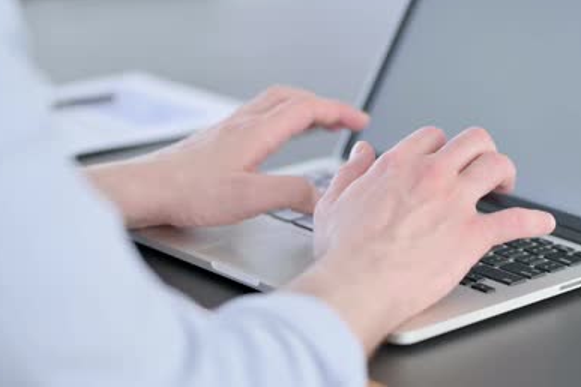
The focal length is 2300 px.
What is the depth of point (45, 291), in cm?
123.5
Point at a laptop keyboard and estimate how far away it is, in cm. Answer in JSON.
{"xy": [493, 264], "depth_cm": 152.1}
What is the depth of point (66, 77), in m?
2.16
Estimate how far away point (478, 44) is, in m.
1.74
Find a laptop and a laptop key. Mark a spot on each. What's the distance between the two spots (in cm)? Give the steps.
Laptop: pixel (544, 105), depth ≈ 167.0 cm
Laptop key: pixel (499, 275), depth ≈ 150.7 cm
Difference in the image plane ≈ 12.0 cm
Depth difference = 167.0 − 150.7 = 16.3 cm
Distance = √(difference in the image plane² + depth difference²) = √(12.0² + 16.3²) = 20.2 cm
